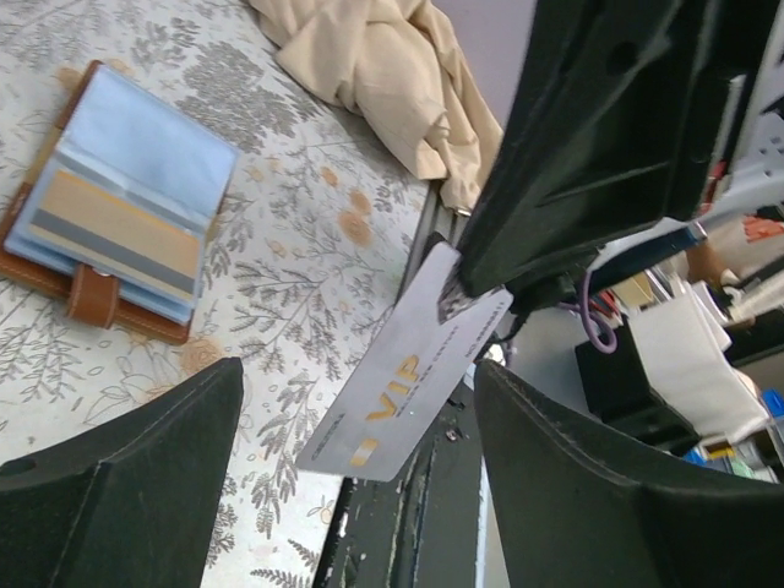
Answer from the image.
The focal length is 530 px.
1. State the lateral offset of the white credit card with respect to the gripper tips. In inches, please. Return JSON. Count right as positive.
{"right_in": 0.8}
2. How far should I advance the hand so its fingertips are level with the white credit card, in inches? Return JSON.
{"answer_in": 0.8}
